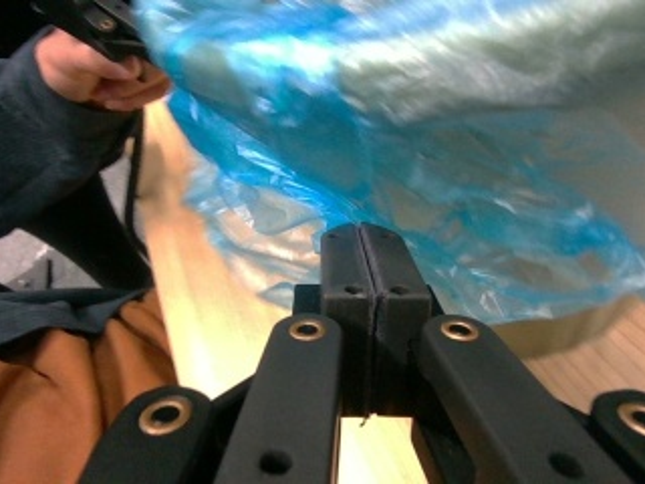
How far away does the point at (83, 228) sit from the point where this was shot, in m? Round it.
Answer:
0.46
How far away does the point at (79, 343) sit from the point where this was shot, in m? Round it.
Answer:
0.34
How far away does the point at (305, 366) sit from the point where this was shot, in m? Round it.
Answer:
0.06
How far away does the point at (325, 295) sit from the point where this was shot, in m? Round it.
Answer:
0.08
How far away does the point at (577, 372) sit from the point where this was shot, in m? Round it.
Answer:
0.21
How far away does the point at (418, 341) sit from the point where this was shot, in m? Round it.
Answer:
0.08
